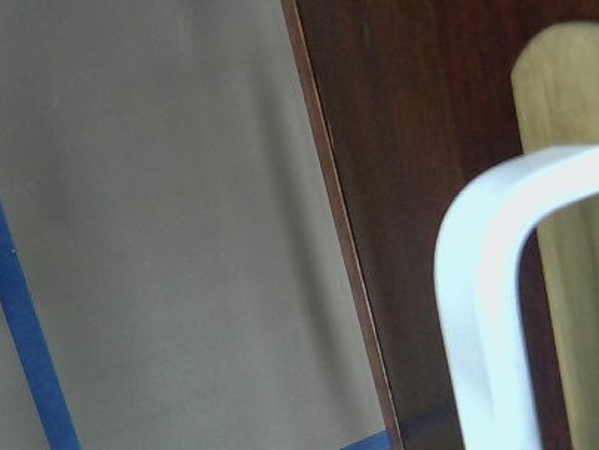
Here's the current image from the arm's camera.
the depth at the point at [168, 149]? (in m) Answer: 0.252
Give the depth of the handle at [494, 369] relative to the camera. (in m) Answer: 0.128
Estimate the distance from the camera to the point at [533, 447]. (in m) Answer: 0.131
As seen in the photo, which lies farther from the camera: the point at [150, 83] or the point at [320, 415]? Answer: point at [320, 415]
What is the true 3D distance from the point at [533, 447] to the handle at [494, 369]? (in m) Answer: 0.017
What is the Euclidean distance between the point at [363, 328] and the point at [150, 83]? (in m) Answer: 0.132
